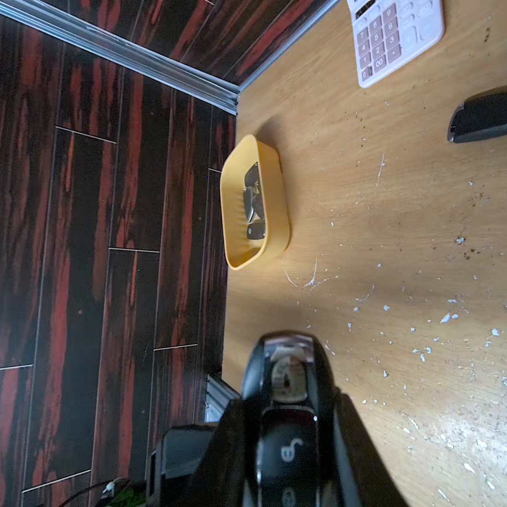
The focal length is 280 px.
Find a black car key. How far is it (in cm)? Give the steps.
Pixel: (497, 115)
Endpoints: (489, 95), (497, 137)
Apparent size = √((497 - 489)² + (137 - 95)²) = 43 px
Physical size ≈ 4.1 cm
Depth = focal length × physical size / apparent size = 280 × 4.1 / 43 = 26.7 cm
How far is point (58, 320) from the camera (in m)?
0.591
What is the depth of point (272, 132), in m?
0.618
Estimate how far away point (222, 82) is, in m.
0.777
